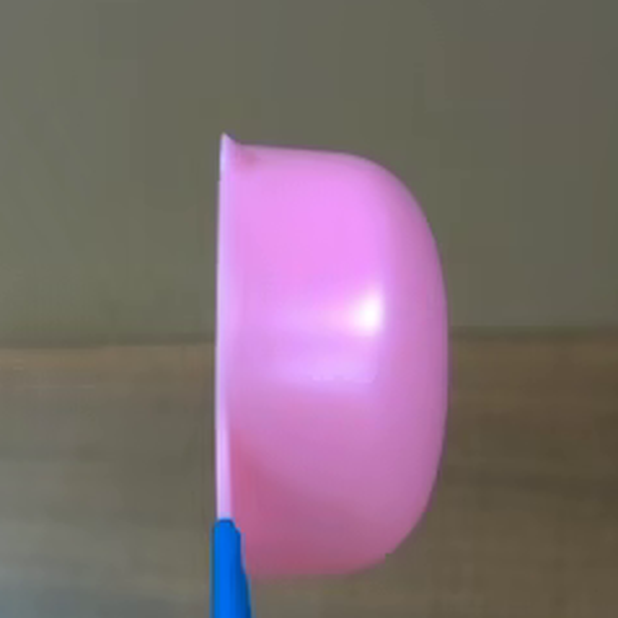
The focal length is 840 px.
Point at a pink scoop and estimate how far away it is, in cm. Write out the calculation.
Pixel: (327, 259)
Edge pixels: (218, 356), (446, 359)
Span in the image = sqrt((446 - 218)**2 + (359 - 356)**2) = 228 px
Actual span ~ 3.2 cm
Depth = focal length * actual span / span in the image = 840 * 3.2 / 228 = 11.8 cm
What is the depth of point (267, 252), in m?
0.112
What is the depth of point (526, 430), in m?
0.448
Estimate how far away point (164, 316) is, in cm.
53.7
